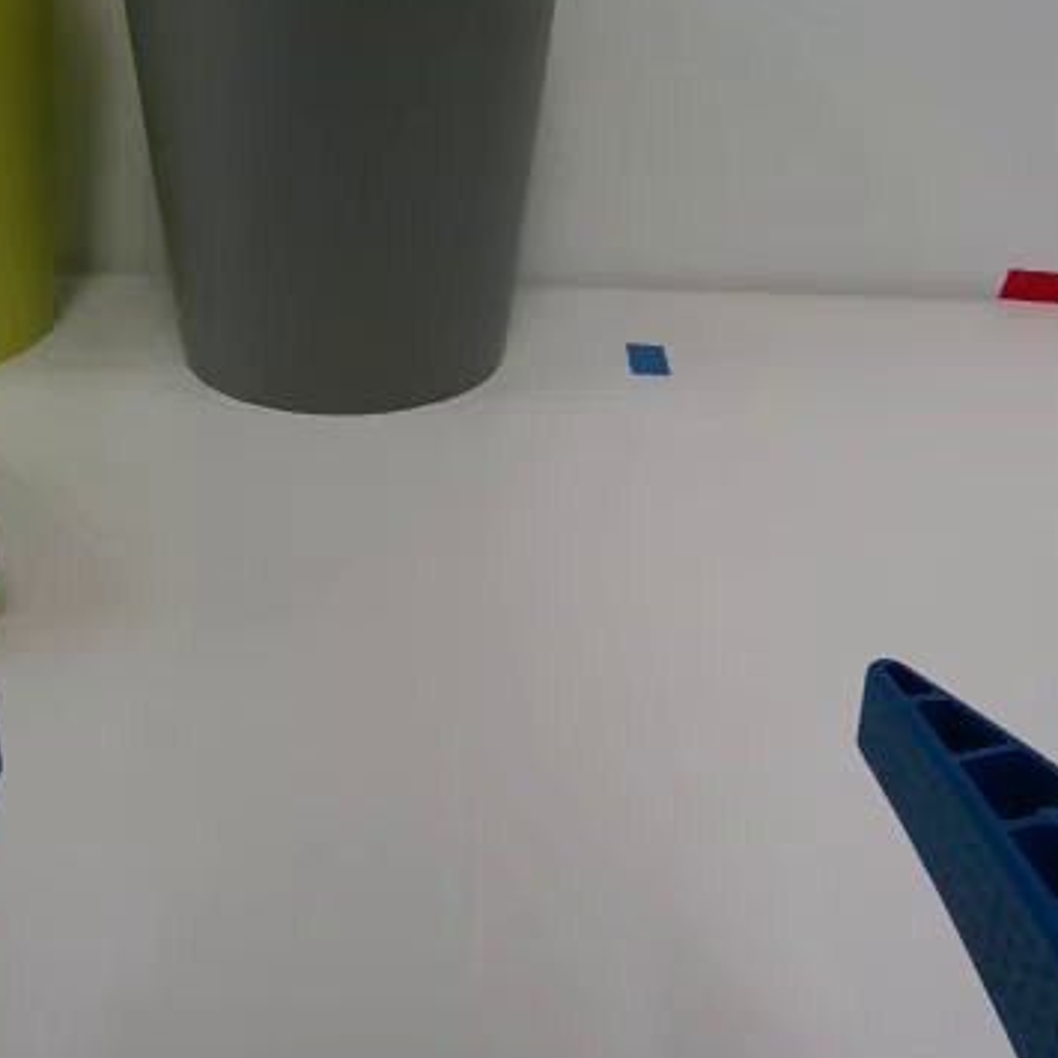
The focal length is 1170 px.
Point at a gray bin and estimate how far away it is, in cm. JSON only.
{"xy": [344, 111], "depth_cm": 44.9}
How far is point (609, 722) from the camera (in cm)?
33.3
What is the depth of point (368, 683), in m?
0.346
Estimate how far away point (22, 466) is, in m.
0.463
